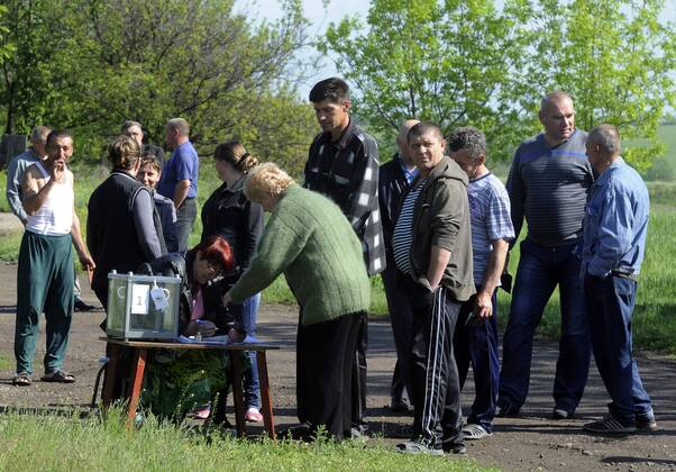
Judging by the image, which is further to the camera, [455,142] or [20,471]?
[455,142]

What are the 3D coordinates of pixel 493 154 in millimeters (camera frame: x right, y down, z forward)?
(4869, -2549, 41844)

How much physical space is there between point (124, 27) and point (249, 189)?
103 ft

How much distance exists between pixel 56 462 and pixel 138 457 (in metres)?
0.41

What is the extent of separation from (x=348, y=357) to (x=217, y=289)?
1.05 metres

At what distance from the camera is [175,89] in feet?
124

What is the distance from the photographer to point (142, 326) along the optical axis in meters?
8.20

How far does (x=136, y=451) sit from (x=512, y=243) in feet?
12.3

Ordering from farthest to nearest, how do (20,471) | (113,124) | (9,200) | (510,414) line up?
(113,124) > (9,200) > (510,414) > (20,471)

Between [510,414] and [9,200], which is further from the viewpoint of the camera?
[9,200]

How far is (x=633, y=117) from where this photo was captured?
4000cm

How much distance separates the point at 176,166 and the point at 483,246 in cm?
578

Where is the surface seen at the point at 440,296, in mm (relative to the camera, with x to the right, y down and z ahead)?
(637, 372, 8281)

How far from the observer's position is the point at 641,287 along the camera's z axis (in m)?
20.1

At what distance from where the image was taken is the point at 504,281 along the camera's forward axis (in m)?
9.86

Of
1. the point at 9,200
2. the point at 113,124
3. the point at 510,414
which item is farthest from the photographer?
the point at 113,124

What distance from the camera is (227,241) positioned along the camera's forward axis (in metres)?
9.31

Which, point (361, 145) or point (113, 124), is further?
point (113, 124)

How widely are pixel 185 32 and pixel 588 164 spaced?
29.0 m

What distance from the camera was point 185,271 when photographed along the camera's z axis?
28.3ft

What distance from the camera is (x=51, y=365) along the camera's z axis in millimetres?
10945

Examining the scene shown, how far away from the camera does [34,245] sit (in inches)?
432

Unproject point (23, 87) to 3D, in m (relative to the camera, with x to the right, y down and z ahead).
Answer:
(-11.47, -5.42, 48.69)
